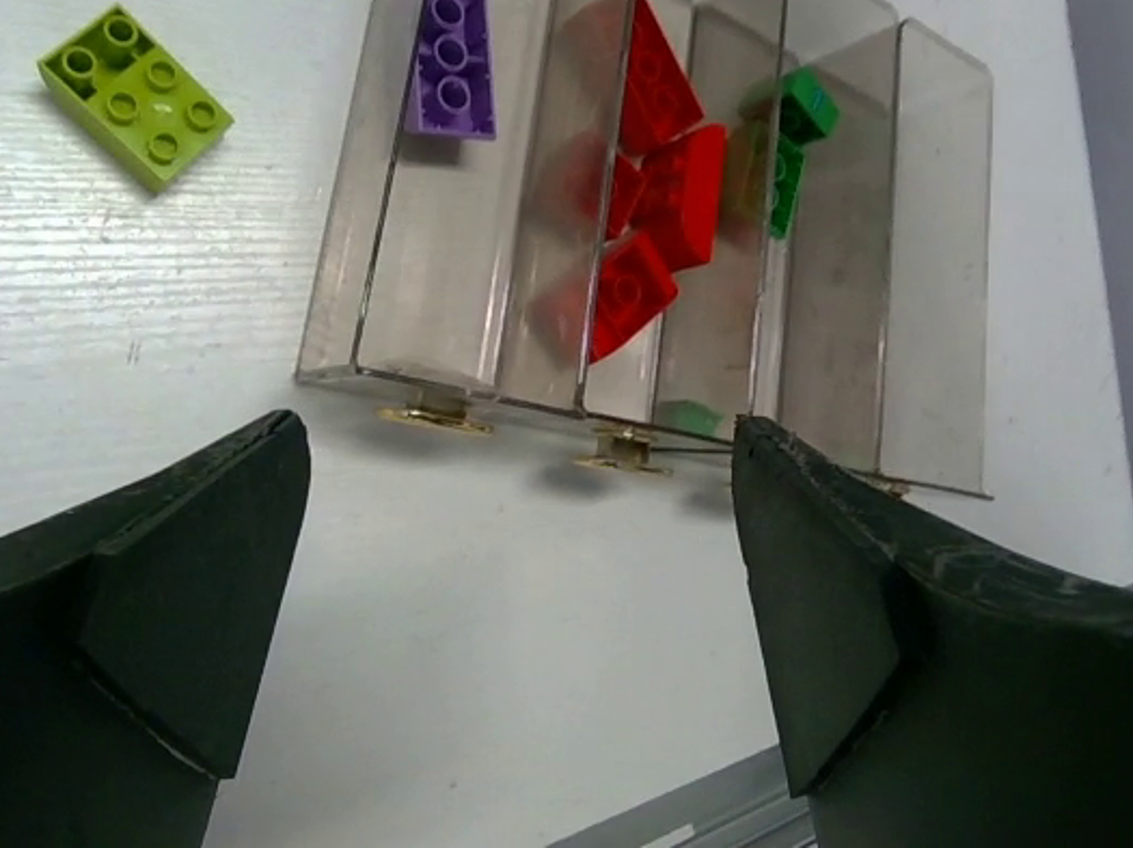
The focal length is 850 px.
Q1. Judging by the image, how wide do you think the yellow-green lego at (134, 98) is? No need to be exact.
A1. 3cm.

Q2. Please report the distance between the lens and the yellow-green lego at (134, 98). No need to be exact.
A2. 25cm.

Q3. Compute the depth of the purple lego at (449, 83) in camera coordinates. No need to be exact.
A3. 31cm.

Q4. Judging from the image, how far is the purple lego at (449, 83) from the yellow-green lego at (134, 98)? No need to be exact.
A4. 11cm.

